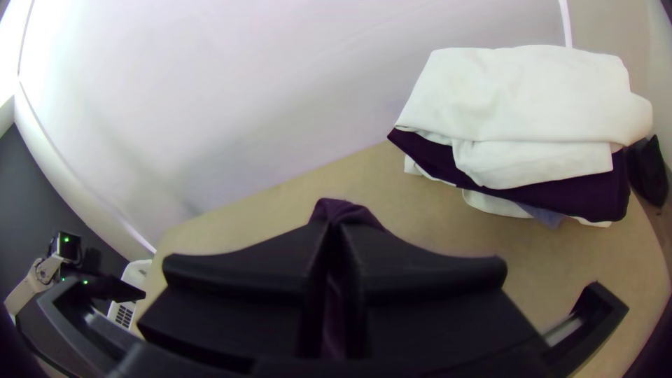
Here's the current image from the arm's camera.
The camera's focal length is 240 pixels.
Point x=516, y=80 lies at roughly 188 mm from the camera.
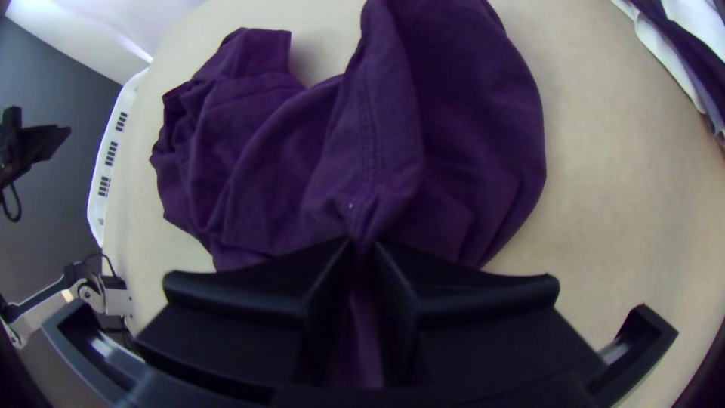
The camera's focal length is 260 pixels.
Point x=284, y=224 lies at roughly 144 mm from the camera.
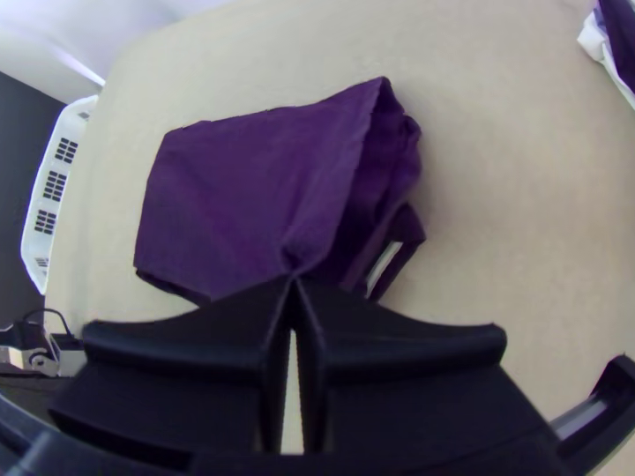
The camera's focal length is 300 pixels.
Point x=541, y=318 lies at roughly 177 mm from the camera.
